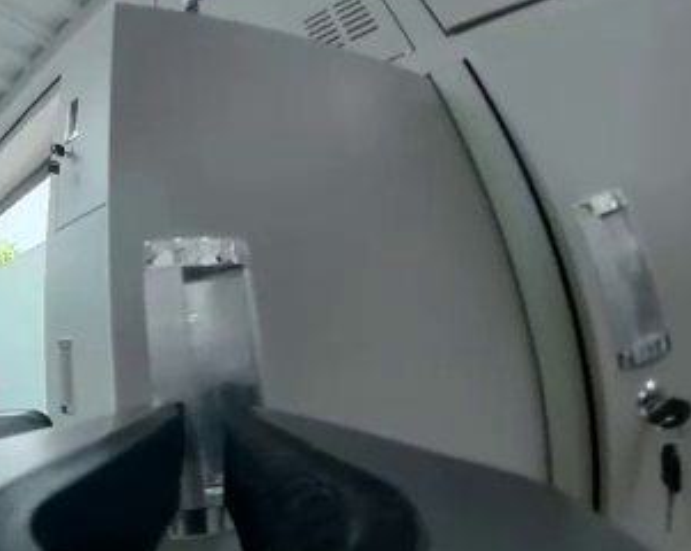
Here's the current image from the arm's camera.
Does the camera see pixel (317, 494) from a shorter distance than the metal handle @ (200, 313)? yes
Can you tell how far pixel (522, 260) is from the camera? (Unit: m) 0.255 meters
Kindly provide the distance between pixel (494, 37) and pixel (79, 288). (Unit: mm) 550 millimeters
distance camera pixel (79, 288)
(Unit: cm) 37.4 centimeters
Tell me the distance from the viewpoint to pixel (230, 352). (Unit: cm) 11.5 centimeters
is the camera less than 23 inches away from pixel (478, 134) yes
